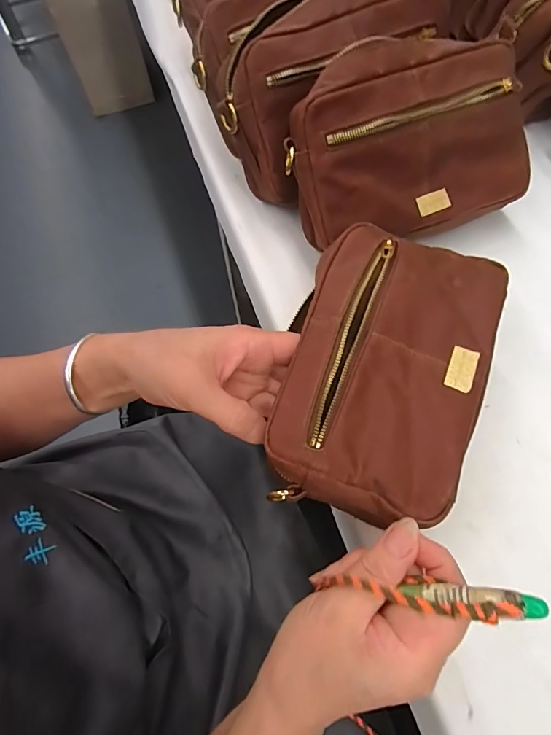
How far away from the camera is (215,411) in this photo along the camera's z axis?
0.24 m

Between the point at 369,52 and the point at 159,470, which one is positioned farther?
the point at 159,470

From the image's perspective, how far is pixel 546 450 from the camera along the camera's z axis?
30.3cm

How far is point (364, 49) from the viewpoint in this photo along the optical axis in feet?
0.92

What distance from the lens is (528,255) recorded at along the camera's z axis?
1.197 ft

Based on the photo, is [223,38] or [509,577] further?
[223,38]

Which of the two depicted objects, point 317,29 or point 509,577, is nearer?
point 509,577

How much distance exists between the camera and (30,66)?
1.99 meters

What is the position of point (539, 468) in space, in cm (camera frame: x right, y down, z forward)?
(19.0, 7.3, 29.8)

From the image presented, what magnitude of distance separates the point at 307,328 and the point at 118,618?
0.24 m

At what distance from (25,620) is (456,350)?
30.0 centimetres

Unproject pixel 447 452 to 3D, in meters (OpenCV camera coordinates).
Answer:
(0.098, 0.048, 0.235)

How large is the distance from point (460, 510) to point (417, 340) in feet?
0.41

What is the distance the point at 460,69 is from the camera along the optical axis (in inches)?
11.89

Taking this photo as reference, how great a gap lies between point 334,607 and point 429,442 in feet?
0.33

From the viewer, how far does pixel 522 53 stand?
0.39m

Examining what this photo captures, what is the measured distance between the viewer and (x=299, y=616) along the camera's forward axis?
219mm

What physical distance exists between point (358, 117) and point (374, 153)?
0.090 ft

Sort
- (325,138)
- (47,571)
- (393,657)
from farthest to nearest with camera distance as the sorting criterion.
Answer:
1. (325,138)
2. (47,571)
3. (393,657)

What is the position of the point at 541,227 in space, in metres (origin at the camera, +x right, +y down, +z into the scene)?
(0.241, -0.127, 0.376)

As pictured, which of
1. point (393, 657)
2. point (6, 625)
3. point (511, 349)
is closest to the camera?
point (393, 657)

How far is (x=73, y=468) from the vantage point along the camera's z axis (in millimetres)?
460

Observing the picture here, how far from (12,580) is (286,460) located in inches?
6.83
